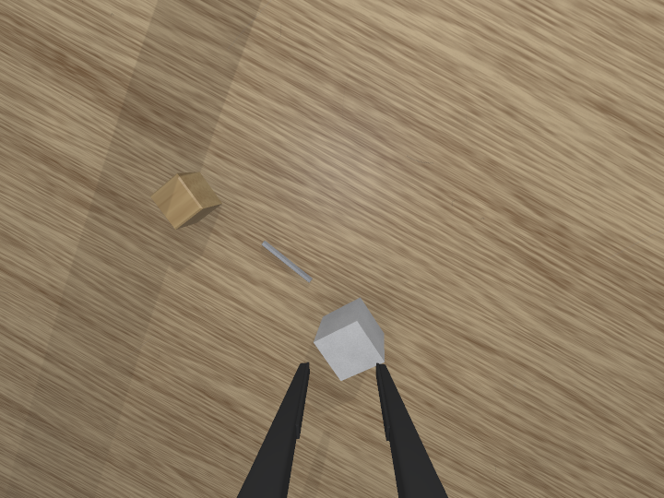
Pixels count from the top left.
| pixel (583, 157) depth from viewpoint | 6.4 in |
| point-to-point distance the cube at pixel (350, 339)–pixel (420, 41) | 6.8 in |
| estimated depth of the cube at pixel (350, 339) | 7.1 in |
| viewer distance to pixel (474, 58) | 6.2 in |
| distance from pixel (583, 157) to pixel (606, 355) | 5.1 in |
| pixel (323, 325) z distance from camera | 7.9 in |
| estimated depth of pixel (606, 355) | 7.5 in |
